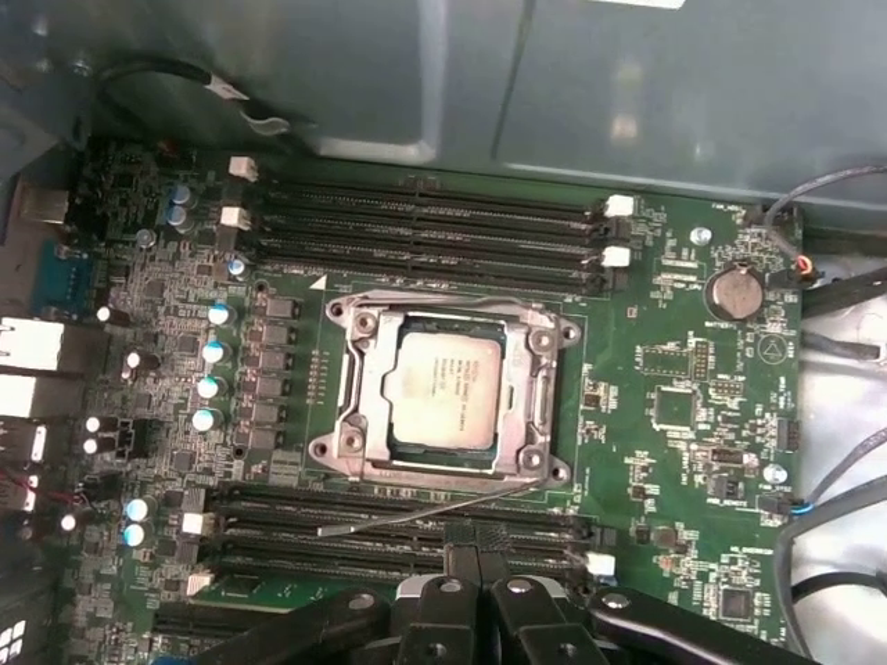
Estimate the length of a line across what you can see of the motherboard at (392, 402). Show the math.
Actual size: about 29.2 cm
Endpoints: (86, 402), (796, 402)
Size in pixels = 796 - 86 = 710 px
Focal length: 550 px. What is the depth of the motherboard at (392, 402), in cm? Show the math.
Depth = focal length * actual size / size in pixels = 550 * 29.2 / 710 = 22.6 cm
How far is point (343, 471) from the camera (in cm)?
21.8
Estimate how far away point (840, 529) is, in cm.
23.2
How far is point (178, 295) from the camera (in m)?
0.226
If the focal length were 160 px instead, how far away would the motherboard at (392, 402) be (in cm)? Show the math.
Depth = focal length * actual size / size in pixels = 160 * 29.2 / 710 = 6.6 cm
